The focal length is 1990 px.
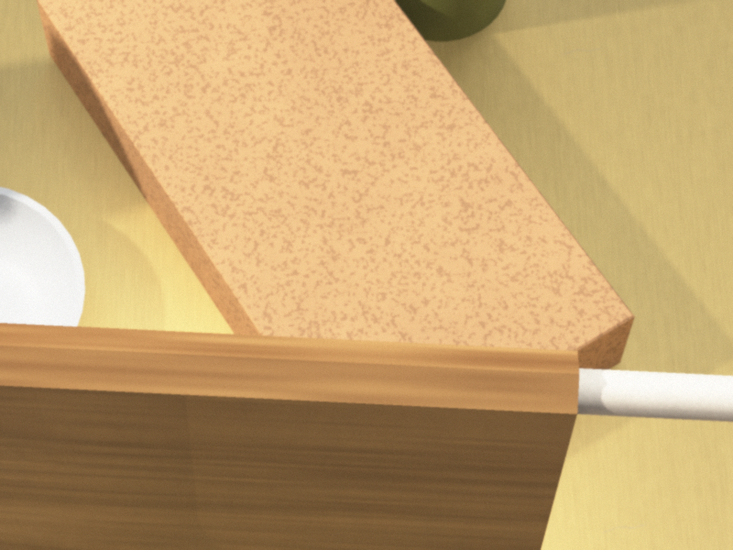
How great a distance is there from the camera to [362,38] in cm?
79.3

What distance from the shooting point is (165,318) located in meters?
0.786

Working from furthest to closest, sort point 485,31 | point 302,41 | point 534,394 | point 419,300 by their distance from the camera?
point 485,31 → point 302,41 → point 419,300 → point 534,394

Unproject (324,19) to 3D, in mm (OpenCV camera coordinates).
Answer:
(-17, -102, 796)

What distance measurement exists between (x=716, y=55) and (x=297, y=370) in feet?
1.725

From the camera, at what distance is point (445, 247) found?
0.752 meters

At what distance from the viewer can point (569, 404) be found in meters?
0.356

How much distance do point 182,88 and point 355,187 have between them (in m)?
0.081

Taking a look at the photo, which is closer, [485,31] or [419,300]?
[419,300]

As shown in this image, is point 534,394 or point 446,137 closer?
point 534,394

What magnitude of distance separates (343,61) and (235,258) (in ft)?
0.316

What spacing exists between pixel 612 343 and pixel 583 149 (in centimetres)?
10.5

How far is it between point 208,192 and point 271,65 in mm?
62

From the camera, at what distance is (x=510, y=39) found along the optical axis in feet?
2.775

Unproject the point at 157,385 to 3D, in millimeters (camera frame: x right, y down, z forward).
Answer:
(-38, 20, 356)

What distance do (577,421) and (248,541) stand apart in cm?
36.3

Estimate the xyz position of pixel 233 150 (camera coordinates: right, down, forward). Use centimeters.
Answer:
(-5.2, -4.8, 76.9)

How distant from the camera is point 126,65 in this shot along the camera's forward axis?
0.786 metres

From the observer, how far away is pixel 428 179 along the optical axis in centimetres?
76.5

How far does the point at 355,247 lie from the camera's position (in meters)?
0.752

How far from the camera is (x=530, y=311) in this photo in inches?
29.16

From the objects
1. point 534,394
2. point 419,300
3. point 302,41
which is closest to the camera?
point 534,394
